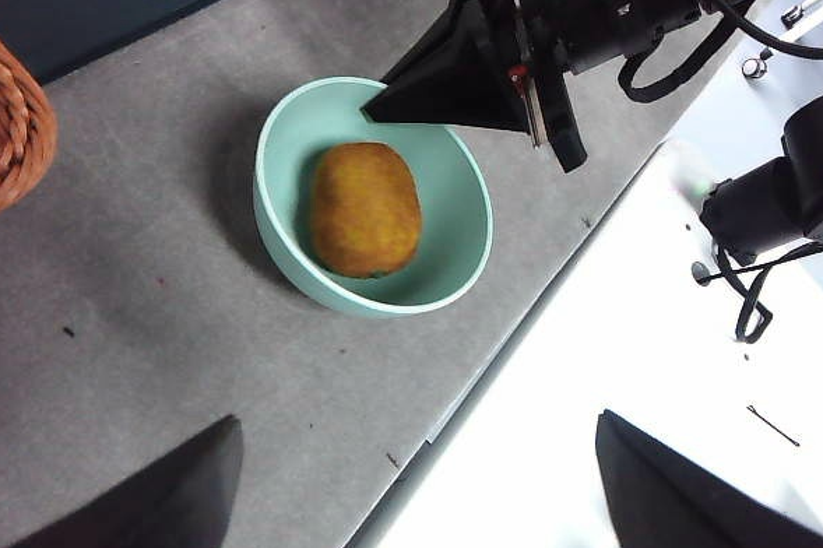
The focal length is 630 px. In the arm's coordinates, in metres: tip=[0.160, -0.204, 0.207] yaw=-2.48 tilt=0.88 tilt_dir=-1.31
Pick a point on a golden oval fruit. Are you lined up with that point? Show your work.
Golden oval fruit: at (365, 208)
Spot straight below the gripper: (241, 509)
Gap right in the picture ≈ 0.035 m
Gap up in the picture ≈ 0.133 m
Picture right, in the arm's axes = (cos(yaw), sin(yaw)) = (cos(-2.48), sin(-2.48)) = (-0.789, -0.614)
Picture up, in the arm's axes = (-sin(yaw), cos(yaw)) = (0.614, -0.789)
Move = gap right × picture right + gap up × picture up = 0.035 × (-0.789, -0.614) + 0.133 × (0.614, -0.789) = (0.054, -0.126) m
Goal = tip + move = (0.160, -0.204) + (0.054, -0.126) = (0.214, -0.330) m
Distance to move = √(0.054² + (-0.126)²) = 0.137 m
Lined up (within 0.02 m)? 0.137 ≥ 0.02, so no
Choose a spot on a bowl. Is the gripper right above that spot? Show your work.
Bowl: at (287, 242)
Spot straight below the gripper: (241, 509)
Gap right in the picture ≈ -0.004 m
Gap up in the picture ≈ 0.101 m
Picture right, in the arm's axes = (cos(yaw), sin(yaw)) = (cos(-2.48), sin(-2.48)) = (-0.789, -0.614)
Picture up, in the arm's axes = (-sin(yaw), cos(yaw)) = (0.614, -0.789)
Move = gap right × picture right + gap up × picture up = -0.004 × (-0.789, -0.614) + 0.101 × (0.614, -0.789) = (0.065, -0.077) m
Goal = tip + move = (0.160, -0.204) + (0.065, -0.077) = (0.225, -0.281) m
Distance to move = √(0.065² + (-0.077)²) = 0.101 m
Lined up (within 0.02 m)? 0.101 ≥ 0.02, so no
